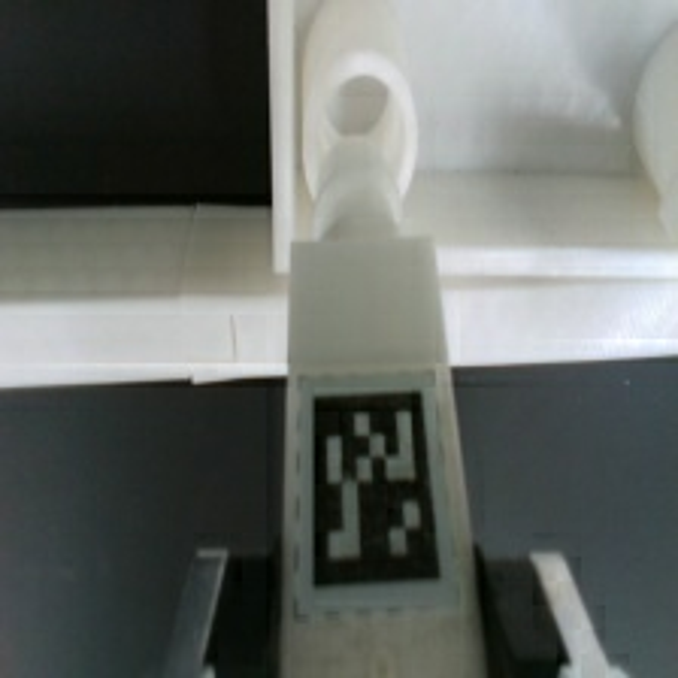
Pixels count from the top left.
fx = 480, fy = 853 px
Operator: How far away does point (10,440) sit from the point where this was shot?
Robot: roughly 213 millimeters
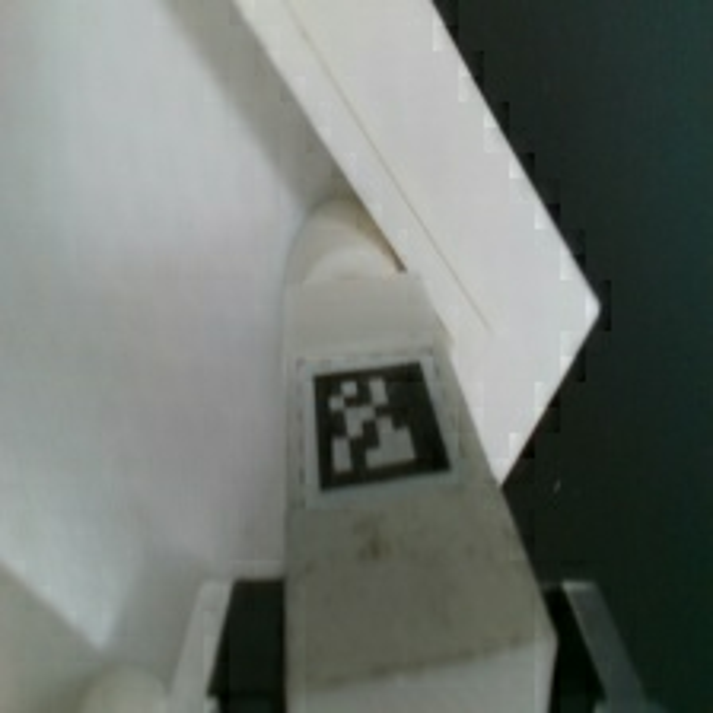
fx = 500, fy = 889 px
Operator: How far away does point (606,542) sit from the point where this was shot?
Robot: roughly 188 millimeters
